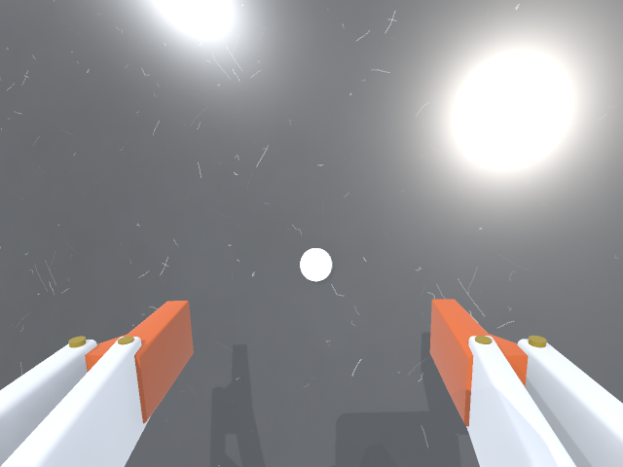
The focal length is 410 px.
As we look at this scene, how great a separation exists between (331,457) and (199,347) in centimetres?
9.8

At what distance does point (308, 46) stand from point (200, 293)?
0.160 m

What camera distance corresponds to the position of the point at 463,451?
0.197m

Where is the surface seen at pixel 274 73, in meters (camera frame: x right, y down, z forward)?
(-0.022, -0.096, 0.246)

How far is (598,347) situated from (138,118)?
29.1cm

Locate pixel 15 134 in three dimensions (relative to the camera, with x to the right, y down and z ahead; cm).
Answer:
(-22.6, -7.5, 31.4)

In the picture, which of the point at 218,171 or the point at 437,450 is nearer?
the point at 437,450

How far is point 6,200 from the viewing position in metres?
0.311

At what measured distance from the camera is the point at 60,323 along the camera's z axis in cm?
28.4

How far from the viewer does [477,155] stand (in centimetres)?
20.5

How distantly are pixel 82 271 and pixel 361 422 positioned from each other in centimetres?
20.8

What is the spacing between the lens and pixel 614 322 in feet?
0.595

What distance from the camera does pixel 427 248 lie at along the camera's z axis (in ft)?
0.687

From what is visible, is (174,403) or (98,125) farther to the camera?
(98,125)

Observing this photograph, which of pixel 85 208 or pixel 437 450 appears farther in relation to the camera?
pixel 85 208

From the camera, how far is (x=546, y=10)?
200 millimetres

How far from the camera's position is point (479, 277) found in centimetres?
20.1
